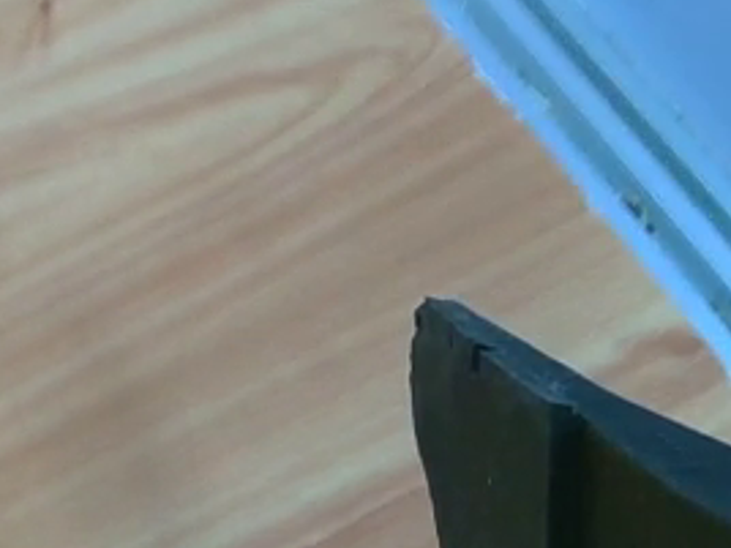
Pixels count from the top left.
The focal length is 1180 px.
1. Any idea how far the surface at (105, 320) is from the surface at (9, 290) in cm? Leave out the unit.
2.6
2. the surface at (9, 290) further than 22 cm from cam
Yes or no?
yes
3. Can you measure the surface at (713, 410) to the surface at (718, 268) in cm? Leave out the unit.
7.2
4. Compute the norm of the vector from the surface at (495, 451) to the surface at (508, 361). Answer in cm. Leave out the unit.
0.9
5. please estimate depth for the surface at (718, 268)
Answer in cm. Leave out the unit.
38.1
